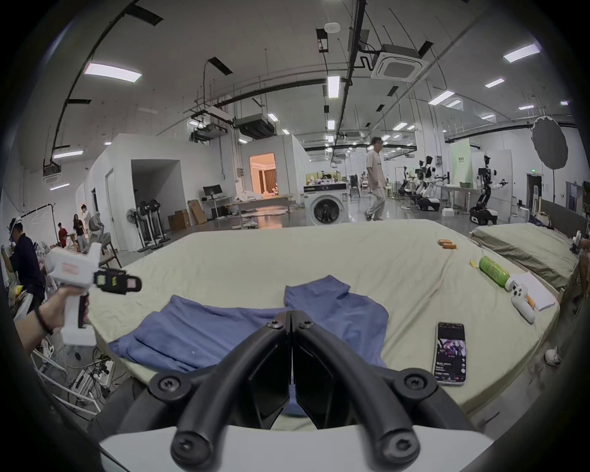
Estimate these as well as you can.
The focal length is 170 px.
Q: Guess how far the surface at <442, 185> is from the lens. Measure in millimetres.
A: 3707 millimetres
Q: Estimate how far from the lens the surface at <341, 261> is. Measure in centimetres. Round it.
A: 65 centimetres
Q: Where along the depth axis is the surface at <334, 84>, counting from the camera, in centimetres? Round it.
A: 323 centimetres
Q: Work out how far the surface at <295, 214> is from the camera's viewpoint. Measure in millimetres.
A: 5694 millimetres
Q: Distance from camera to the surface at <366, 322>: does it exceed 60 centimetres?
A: no
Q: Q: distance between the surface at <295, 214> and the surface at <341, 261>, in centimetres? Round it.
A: 511 centimetres
